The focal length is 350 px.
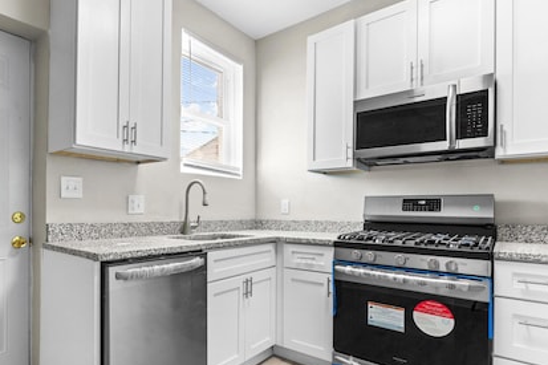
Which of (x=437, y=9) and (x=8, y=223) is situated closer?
(x=8, y=223)

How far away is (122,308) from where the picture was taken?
1.45 metres

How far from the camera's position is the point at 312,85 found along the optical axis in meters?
2.90

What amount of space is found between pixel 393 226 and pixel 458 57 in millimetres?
1125

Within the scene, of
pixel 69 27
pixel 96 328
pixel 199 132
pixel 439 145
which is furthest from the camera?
pixel 199 132

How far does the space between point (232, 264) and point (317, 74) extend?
1.63m

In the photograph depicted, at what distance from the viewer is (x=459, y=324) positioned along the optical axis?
1897mm

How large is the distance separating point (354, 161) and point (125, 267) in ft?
5.94

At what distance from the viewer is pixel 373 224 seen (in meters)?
2.71

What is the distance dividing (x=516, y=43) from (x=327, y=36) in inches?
46.0

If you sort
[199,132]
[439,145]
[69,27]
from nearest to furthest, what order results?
[69,27] → [439,145] → [199,132]

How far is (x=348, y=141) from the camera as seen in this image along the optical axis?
8.87 ft

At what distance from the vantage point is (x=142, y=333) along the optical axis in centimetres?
153

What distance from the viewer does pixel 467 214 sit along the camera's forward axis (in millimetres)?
2392

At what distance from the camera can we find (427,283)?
197 cm

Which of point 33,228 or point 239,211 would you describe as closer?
point 33,228

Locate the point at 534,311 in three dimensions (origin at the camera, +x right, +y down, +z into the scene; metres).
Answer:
(1.20, 0.62, 1.82)

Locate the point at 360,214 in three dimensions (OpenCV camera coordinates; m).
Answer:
(0.66, 0.27, 2.94)

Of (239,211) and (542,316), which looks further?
(239,211)

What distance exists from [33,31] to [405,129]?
91.2 inches

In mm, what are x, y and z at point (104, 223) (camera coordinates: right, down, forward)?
(-1089, 263, 2091)

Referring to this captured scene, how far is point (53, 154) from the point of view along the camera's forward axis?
185cm

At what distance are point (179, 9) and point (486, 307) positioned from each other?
2809 mm
